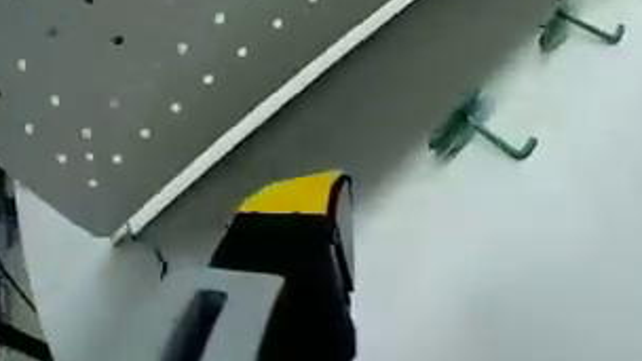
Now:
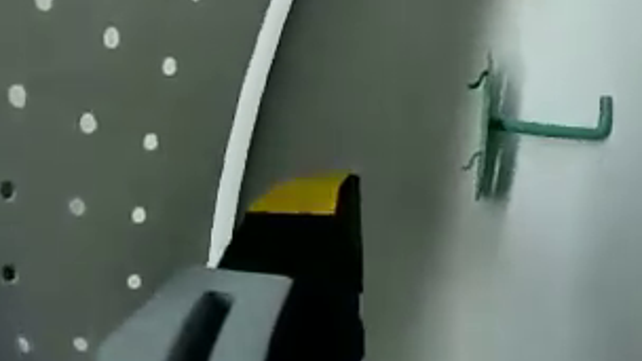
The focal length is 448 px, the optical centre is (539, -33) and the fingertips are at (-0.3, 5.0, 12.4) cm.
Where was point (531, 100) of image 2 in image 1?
[492, 121]
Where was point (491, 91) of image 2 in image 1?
[473, 104]
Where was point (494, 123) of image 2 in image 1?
[464, 116]
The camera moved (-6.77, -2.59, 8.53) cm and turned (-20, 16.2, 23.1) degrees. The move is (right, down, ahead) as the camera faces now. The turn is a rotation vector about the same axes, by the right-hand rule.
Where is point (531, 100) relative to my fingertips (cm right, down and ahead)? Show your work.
Match in image 1: (492, 121)
Lens distortion: small
With the camera's turn undone = (492, 121) rotated by (20, -16.2, -23.1) degrees = (401, -3)
Parallax in x = 401 - 531 = -130 px
Pixels from centre = 401 - 539 = -138 px
Depth = (focal length * move right - pixels from centre * move ahead) / parallax = (448 * (-6.77) - (-138) * 8.53) / (-130) = (-3032.96 - (-1177.14)) / (-130) = -1855.82 / (-130) = 14.3 cm
Right of the camera = (x - centre x) * depth / focal length = (531 - 539) * 14.3 / 448 = -0.3 cm
Down from the camera = (y - centre y) * depth / focal length = (100 - (-33)) * 14.3 / 448 = 4.2 cm
From the fingertips = (right, down, depth) - fingertips = (-0.3, 4.2, 14.3) - (-0.3, 5.0, 12.4) = (0.0, -0.8, 1.9) cm
Would closing now pinch that exact spot? no
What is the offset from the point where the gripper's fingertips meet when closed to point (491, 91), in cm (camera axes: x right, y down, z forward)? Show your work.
Match in image 1: (473, 104)
Lens distortion: small
With the camera's turn undone = (473, 104) rotated by (20, -16.2, -23.1) degrees = (375, -9)
Parallax in x = 375 - 491 = -116 px
Pixels from centre = 375 - 539 = -164 px
Depth = (focal length * move right - pixels from centre * move ahead) / parallax = (448 * (-6.77) - (-164) * 8.53) / (-116) = (-3032.96 - (-1398.92)) / (-116) = -1634.04 / (-116) = 14.1 cm
Right of the camera = (x - centre x) * depth / focal length = (491 - 539) * 14.1 / 448 = -1.5 cm
Down from the camera = (y - centre y) * depth / focal length = (91 - (-33)) * 14.1 / 448 = 3.9 cm
From the fingertips = (right, down, depth) - fingertips = (-1.5, 3.9, 14.1) - (-0.3, 5.0, 12.4) = (-1.2, -1.1, 1.7) cm
Would closing now pinch that exact spot? no
